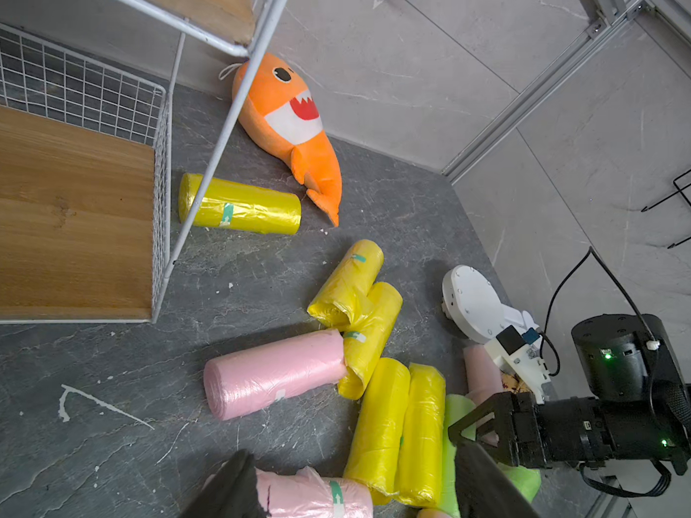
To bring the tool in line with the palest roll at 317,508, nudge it left.
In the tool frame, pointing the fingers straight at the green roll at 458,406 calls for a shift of 0.125m to the right and 0.226m down.
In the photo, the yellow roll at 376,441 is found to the right of the gripper.
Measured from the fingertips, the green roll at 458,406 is 0.351m away.
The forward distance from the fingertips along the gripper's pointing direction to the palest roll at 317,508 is 0.094m.
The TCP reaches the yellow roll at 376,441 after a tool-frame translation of 0.019m to the right, 0.188m down and 0.161m forward.
